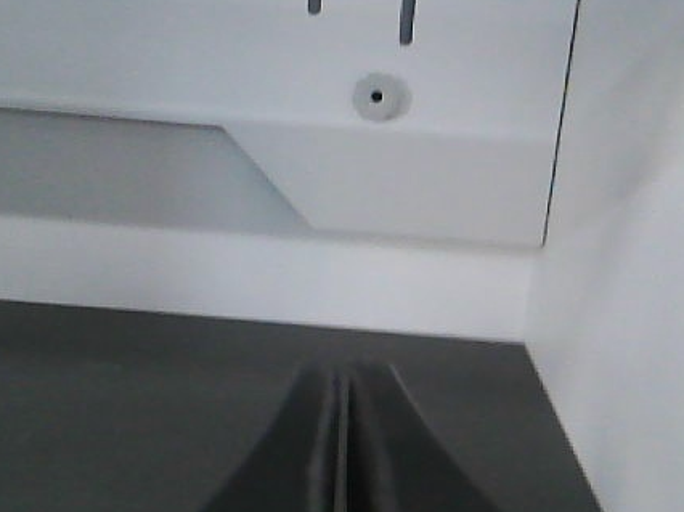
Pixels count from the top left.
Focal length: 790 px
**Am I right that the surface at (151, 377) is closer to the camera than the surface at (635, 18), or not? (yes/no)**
no

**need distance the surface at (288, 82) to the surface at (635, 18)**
0.351m

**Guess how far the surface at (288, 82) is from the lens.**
0.837m

